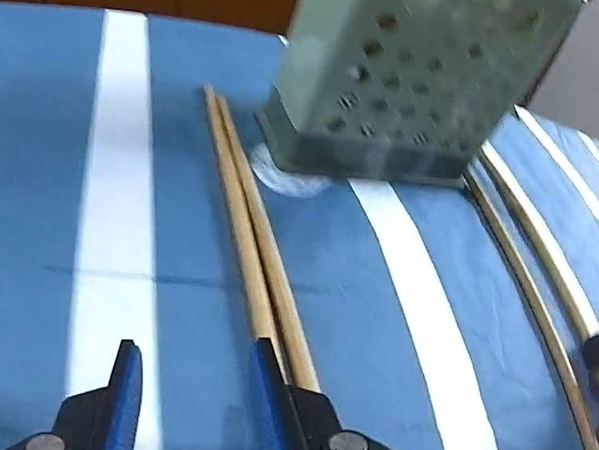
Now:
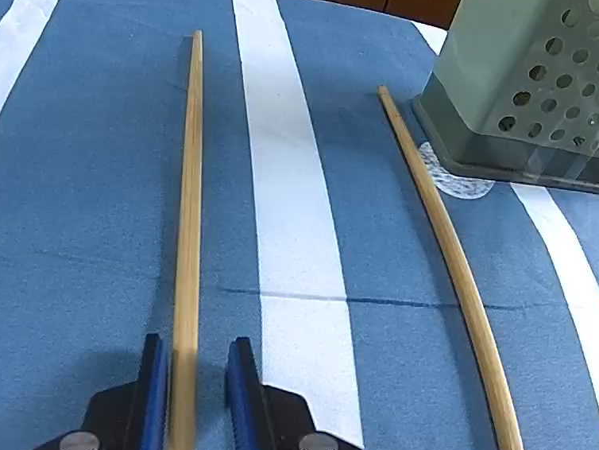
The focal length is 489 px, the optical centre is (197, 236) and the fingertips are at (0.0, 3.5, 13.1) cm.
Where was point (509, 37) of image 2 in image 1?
[329, 43]
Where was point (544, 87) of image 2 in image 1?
[370, 89]
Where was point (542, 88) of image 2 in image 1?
[367, 89]
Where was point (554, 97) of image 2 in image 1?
[383, 97]
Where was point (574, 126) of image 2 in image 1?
[411, 124]
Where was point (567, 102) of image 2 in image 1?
[399, 102]
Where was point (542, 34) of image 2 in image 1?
[359, 38]
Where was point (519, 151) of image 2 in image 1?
[355, 150]
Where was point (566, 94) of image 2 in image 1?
[396, 94]
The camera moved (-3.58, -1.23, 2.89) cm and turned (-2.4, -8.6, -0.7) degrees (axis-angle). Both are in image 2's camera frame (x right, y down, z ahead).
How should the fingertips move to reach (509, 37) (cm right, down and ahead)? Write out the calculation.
In image 1: (329, 43)
Lens distortion: too large to triangulate
Depth ~ 14.8 cm
Right of the camera ~ 12.0 cm
Down from the camera ~ -7.6 cm
Offset = (right, down, depth) - fingertips = (12.0, -7.6, 14.8) - (0.0, 3.5, 13.1) = (12.0, -11.1, 1.7) cm
Between the fingers? no
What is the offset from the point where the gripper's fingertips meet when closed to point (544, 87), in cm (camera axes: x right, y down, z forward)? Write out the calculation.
In image 1: (370, 89)
Lens distortion: too large to triangulate
Depth ~ 15.9 cm
Right of the camera ~ 14.5 cm
Down from the camera ~ -6.2 cm
Offset = (right, down, depth) - fingertips = (14.5, -6.2, 15.9) - (0.0, 3.5, 13.1) = (14.5, -9.7, 2.8) cm
Between the fingers? no
